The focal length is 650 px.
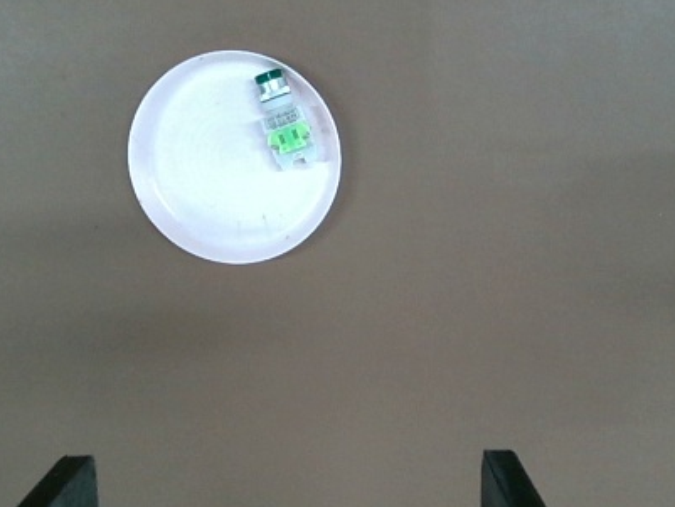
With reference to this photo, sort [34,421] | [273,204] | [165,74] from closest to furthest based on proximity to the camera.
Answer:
[165,74] → [273,204] → [34,421]

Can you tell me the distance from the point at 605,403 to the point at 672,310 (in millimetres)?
108

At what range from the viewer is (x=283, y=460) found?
0.651 metres

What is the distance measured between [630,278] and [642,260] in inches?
0.78

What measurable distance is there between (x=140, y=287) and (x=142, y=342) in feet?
0.181

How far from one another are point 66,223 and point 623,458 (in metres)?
0.577

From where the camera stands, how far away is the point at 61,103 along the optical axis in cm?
56.9

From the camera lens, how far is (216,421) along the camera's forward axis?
0.642 metres

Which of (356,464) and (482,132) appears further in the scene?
(356,464)

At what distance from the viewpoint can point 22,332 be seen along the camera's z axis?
0.623 metres

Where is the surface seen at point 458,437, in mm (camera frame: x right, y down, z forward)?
(117, 177, 641)

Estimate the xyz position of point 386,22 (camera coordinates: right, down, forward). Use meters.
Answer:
(0.042, -0.198, 0.548)

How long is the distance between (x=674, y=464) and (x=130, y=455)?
0.533 metres

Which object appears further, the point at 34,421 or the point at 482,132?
the point at 34,421

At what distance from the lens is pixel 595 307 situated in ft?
1.993

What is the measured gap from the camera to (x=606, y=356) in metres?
0.619

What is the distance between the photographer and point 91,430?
25.46 inches

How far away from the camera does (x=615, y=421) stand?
63.5 centimetres

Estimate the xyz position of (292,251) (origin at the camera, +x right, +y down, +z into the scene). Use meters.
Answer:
(-0.042, -0.002, 0.599)

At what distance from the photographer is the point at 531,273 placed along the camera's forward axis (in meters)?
0.600

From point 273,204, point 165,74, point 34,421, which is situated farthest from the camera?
point 34,421

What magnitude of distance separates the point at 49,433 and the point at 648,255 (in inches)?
23.50

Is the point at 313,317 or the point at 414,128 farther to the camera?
the point at 313,317
